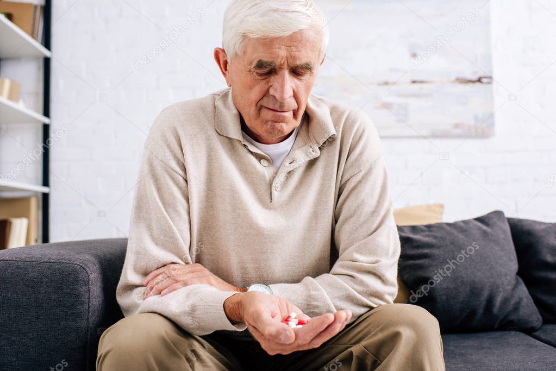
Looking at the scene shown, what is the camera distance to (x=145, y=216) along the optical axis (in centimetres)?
113

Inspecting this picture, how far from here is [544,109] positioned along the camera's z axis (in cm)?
234

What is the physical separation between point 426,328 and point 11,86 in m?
2.08

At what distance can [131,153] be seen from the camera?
2281mm

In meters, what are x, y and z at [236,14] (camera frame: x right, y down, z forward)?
(-0.10, -0.41, 1.18)

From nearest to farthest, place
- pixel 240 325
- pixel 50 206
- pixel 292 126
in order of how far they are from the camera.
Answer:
1. pixel 240 325
2. pixel 292 126
3. pixel 50 206

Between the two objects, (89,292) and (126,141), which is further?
(126,141)

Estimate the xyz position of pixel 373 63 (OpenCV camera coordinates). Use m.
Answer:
(0.45, -0.57, 2.30)

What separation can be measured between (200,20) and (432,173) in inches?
51.6

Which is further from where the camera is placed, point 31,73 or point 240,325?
point 31,73

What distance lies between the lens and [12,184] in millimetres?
2000

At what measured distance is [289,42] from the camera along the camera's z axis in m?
1.13

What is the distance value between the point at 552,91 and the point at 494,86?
0.29 metres

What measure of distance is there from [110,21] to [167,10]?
276mm

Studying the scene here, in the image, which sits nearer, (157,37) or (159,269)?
(159,269)

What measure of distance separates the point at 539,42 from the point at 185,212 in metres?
2.04

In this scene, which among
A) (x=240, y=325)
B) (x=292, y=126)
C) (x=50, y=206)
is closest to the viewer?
(x=240, y=325)

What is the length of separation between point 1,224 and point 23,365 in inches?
51.7

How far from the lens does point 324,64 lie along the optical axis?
2.29 metres

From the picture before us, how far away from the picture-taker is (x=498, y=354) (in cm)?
125

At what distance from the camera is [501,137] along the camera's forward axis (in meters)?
2.32

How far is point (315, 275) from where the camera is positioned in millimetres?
1214

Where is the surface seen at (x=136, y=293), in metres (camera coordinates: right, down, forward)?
(-0.30, 0.23, 1.05)
